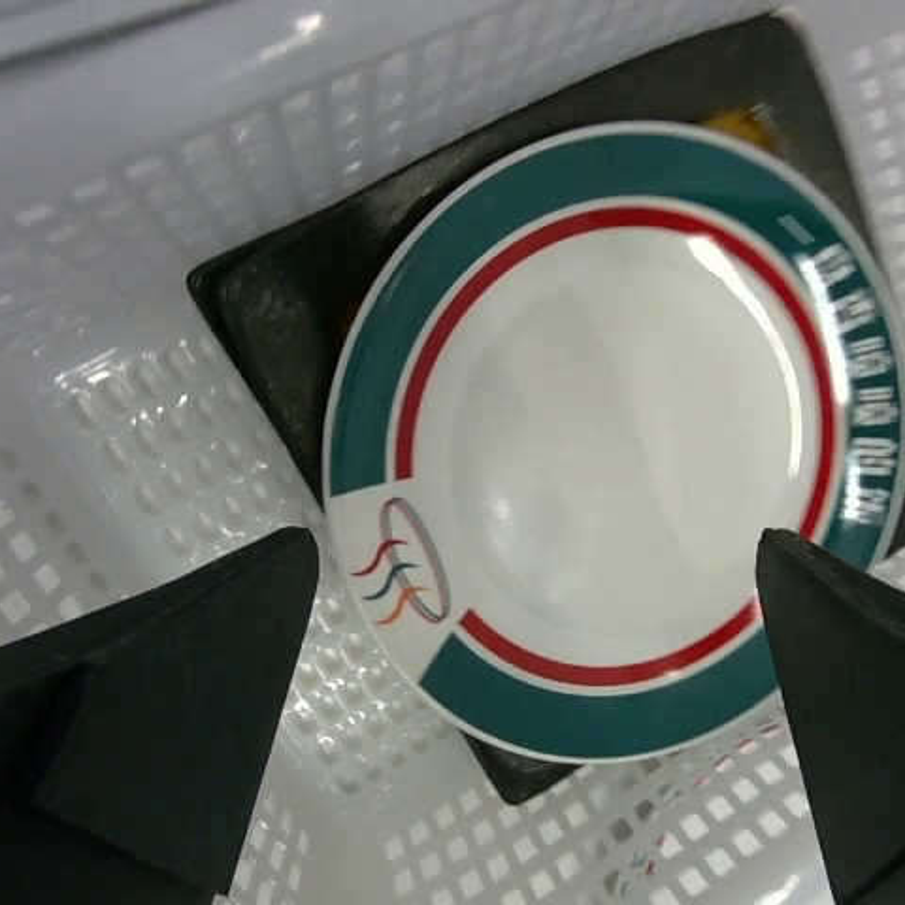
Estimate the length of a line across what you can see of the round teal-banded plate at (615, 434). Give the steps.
Physical size ≈ 19.3 cm
Opposite edges: (419, 685), (810, 184)
Apparent size = √((810 − 419)² + (685 − 184)²) = 636 px
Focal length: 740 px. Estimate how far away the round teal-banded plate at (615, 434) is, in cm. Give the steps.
Distance = focal length × physical size / apparent size = 740 × 19.3 / 636 = 22.5 cm
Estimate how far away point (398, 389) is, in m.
0.209
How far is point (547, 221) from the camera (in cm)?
21.2
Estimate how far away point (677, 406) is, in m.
0.250
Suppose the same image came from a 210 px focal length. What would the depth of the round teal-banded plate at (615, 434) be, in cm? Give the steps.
Distance = focal length × physical size / apparent size = 210 × 19.3 / 636 = 6.4 cm
